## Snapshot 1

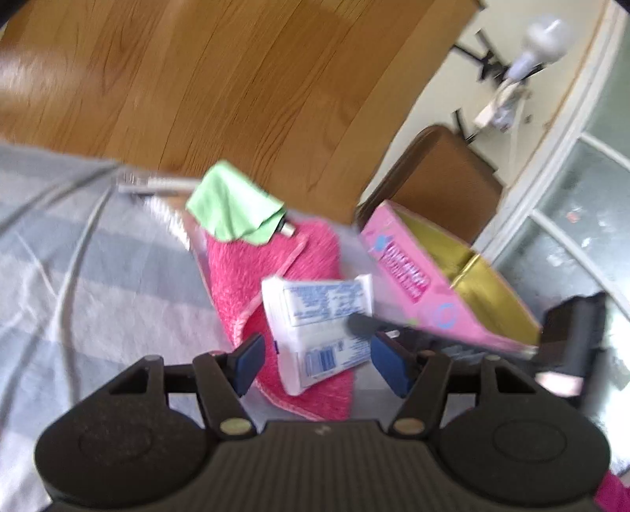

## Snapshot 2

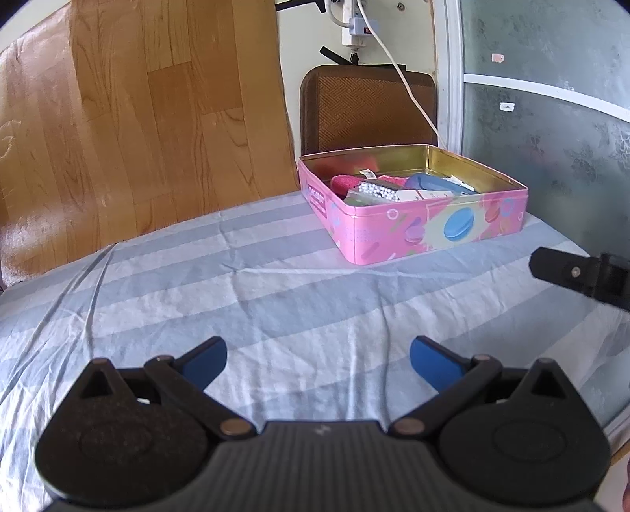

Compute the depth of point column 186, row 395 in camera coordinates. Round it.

Around 3 inches.

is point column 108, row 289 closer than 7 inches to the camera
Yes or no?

No.

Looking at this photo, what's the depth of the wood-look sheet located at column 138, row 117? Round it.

Around 16 inches.

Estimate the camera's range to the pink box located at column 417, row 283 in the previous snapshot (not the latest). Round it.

Around 13 inches.

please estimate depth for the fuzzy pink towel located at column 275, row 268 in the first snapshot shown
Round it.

Around 8 inches.

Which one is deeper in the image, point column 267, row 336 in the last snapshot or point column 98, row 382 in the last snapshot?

Point column 267, row 336 in the last snapshot.

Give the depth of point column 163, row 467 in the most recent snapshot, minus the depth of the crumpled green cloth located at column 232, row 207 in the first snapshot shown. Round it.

-7 inches.

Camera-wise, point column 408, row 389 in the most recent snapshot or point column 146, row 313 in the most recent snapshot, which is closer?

Point column 408, row 389 in the most recent snapshot.

